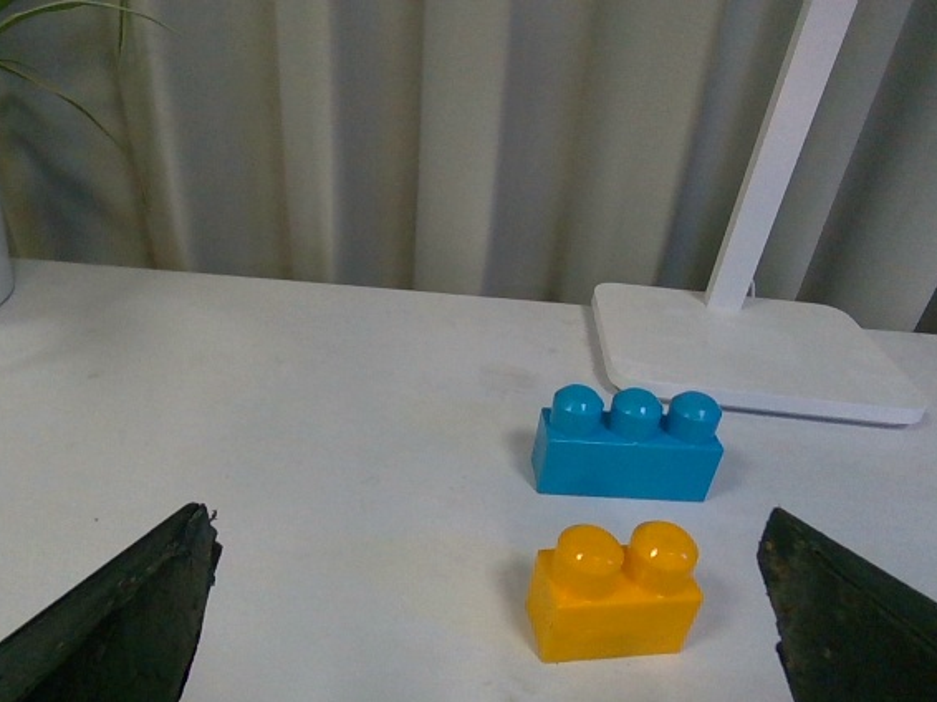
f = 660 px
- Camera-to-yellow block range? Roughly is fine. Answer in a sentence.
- The distance from the camera to the yellow block is 27 cm.
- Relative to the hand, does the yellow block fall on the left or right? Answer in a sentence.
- Relative to the gripper, the yellow block is on the right.
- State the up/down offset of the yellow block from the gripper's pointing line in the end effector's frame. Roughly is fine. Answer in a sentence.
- In the wrist view, the vertical jog that puts the tool tip in line with the yellow block is 13 cm down.
